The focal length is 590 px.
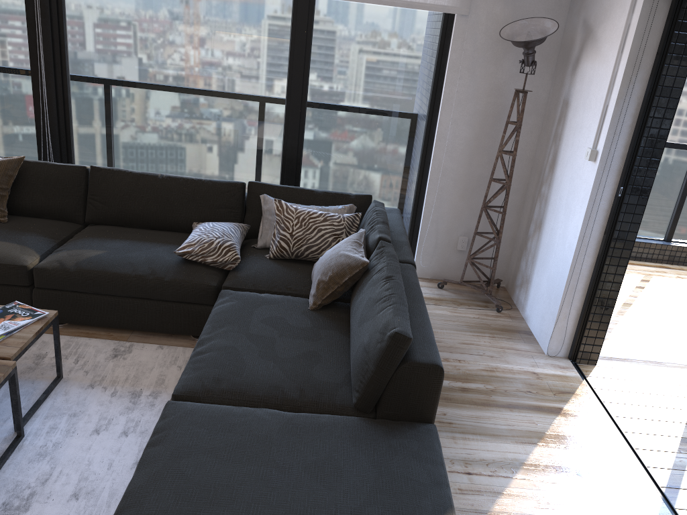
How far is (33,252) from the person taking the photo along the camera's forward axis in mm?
3177

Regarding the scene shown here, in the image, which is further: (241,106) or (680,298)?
(680,298)

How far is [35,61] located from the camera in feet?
12.7

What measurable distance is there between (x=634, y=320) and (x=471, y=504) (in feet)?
8.16

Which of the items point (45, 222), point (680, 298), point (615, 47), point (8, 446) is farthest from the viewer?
point (680, 298)

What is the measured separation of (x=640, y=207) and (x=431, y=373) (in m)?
1.76

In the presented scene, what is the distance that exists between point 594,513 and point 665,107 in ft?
6.44

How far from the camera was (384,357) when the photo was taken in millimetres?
2114

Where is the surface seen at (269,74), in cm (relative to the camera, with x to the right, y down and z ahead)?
(-49, -127, 392)

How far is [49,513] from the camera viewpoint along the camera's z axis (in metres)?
2.04

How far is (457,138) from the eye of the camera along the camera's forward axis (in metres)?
3.99

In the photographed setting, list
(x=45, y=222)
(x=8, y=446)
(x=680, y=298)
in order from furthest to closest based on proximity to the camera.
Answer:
(x=680, y=298) → (x=45, y=222) → (x=8, y=446)

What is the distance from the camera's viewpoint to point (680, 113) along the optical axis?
35.6 m

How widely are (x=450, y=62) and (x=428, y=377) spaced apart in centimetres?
242

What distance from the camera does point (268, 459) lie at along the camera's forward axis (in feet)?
6.14

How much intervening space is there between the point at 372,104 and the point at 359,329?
206 centimetres

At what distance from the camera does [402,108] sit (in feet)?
13.1

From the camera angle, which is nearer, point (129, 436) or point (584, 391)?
point (129, 436)

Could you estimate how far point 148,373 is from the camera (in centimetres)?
287

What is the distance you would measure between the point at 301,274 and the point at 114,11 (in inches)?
84.3

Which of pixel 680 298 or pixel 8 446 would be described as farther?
pixel 680 298

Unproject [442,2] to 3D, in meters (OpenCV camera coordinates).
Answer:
(0.61, -1.63, 3.67)

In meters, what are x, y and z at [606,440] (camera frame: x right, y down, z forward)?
(1.23, 0.81, 2.78)
